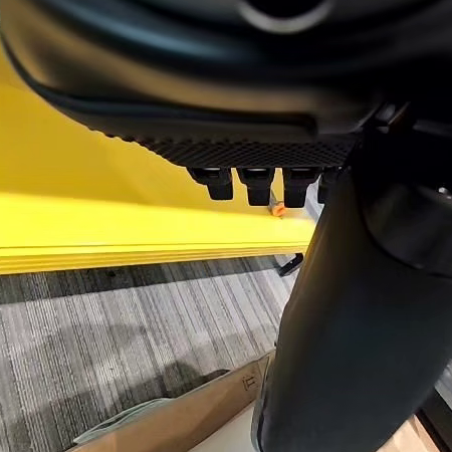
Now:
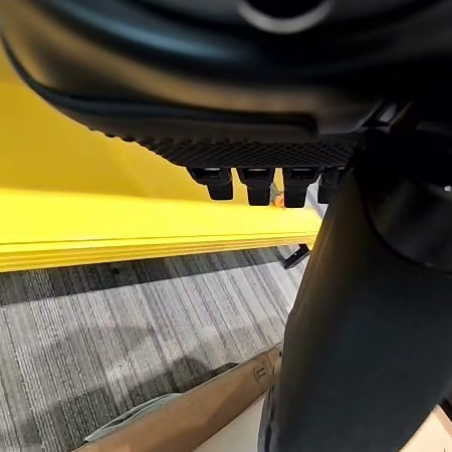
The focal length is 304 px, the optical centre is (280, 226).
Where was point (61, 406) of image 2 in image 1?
[52, 407]
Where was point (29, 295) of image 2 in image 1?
[25, 296]
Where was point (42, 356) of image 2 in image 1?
[35, 356]
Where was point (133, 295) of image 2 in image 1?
[128, 299]
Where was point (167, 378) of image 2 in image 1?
[157, 382]
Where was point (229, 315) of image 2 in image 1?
[222, 321]
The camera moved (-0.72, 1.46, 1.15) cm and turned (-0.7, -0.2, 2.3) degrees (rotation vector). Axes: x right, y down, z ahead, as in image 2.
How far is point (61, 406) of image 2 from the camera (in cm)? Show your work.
Match in image 1: (52, 407)
Lens distortion: small
With the camera's turn undone = (52, 407) rotated by (0.7, 0.2, -2.3) degrees = (63, 410)
Shift in y = 410 − 406 = 4 px, too small to triangulate
Depth ≈ 51.0 cm
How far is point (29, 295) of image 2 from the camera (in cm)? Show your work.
Match in image 1: (25, 296)
Lens distortion: small
With the camera's turn undone = (25, 296) rotated by (0.7, 0.2, -2.3) degrees = (30, 302)
Shift in y = 302 − 295 = 7 px, too small to triangulate
Depth ≈ 54.9 cm
